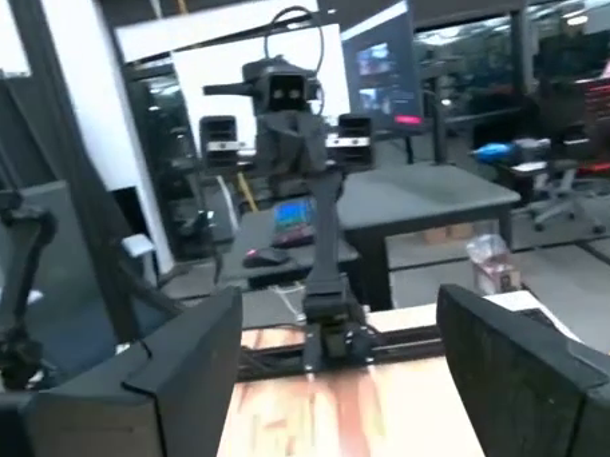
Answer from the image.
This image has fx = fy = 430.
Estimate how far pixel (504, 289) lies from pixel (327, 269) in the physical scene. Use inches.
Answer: 78.6
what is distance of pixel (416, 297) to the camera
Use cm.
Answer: 275.4
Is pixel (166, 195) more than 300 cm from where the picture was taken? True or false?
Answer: True.
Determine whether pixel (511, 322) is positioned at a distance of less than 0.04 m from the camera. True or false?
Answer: False.
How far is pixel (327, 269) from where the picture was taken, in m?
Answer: 0.747
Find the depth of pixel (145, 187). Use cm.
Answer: 373.3
